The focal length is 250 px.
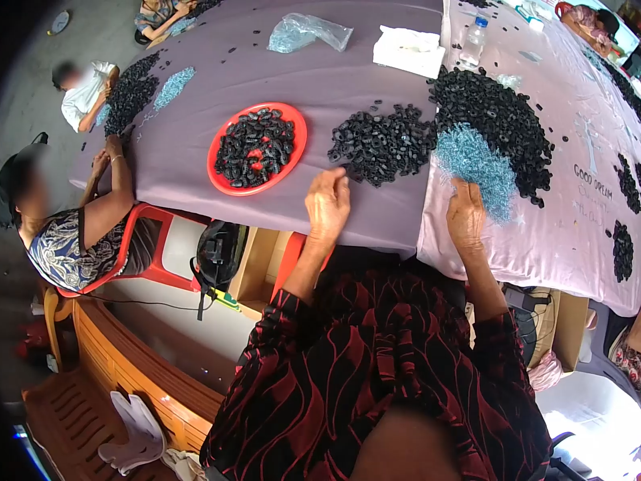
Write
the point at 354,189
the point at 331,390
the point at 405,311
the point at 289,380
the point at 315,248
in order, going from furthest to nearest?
the point at 354,189 > the point at 315,248 > the point at 405,311 > the point at 289,380 > the point at 331,390

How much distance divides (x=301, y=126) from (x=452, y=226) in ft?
1.15

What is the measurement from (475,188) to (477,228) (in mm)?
72

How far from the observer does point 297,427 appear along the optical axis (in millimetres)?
170

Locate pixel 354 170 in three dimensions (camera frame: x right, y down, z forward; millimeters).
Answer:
(62, -131, 442)

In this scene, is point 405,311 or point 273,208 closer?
point 405,311

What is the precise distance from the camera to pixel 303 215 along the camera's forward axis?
0.46m

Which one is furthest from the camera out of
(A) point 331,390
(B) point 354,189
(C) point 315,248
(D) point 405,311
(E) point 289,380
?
(B) point 354,189

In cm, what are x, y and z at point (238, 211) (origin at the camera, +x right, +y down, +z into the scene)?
(-16.6, -5.9, 47.7)

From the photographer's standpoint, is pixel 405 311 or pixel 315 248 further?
pixel 315 248

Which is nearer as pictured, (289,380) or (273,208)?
(289,380)

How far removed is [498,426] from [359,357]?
17.7cm

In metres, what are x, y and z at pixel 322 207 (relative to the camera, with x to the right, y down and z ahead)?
(0.003, -0.050, 0.377)

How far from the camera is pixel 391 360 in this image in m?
0.22

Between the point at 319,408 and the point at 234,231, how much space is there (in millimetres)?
881

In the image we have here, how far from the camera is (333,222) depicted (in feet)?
1.27

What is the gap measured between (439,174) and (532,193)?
0.23 m

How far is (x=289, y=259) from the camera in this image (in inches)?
18.48

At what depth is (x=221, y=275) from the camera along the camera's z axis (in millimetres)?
940

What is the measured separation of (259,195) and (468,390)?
459 mm

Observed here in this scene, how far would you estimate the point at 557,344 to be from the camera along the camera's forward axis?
1.689ft

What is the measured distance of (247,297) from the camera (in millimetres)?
929

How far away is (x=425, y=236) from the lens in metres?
0.41
